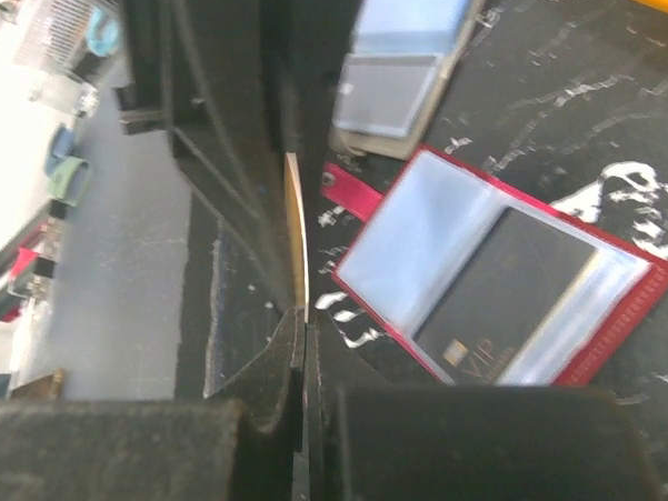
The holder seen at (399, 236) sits 287 millimeters from the camera.
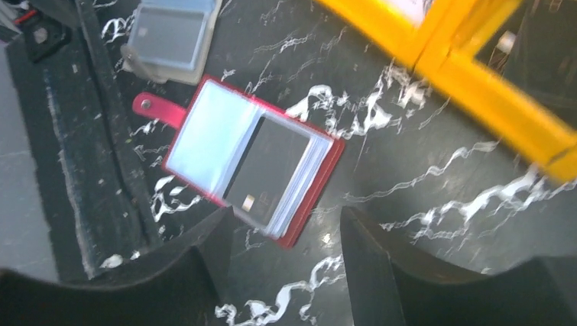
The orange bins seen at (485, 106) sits 212 millimeters from the camera.
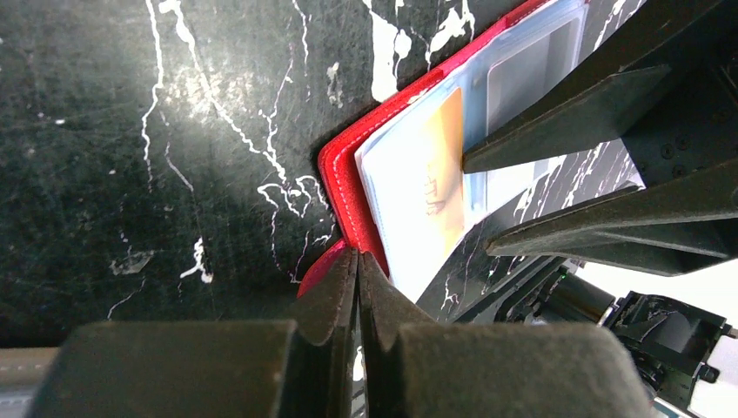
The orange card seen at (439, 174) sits 157 millimeters from the camera.
